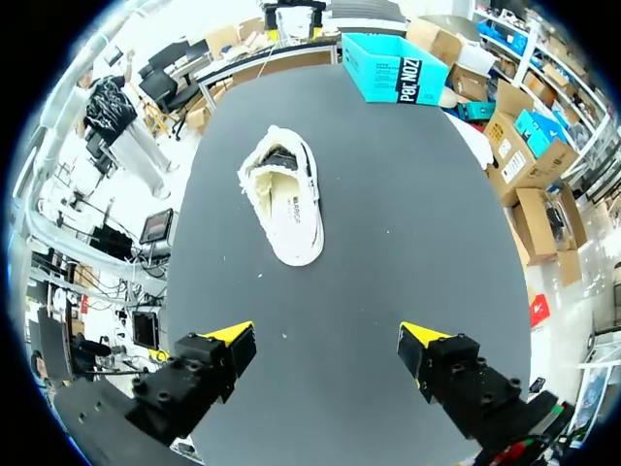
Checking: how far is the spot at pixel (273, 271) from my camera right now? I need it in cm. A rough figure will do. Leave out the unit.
30

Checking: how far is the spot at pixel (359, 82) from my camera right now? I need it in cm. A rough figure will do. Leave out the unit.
43

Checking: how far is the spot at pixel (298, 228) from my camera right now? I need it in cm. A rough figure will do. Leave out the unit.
29

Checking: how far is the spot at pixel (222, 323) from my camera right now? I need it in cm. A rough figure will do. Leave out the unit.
28

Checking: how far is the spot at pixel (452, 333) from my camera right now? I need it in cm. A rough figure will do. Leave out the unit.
24

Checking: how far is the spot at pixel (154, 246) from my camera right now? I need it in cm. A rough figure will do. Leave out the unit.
88

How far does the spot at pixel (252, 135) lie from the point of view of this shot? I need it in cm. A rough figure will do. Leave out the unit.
42

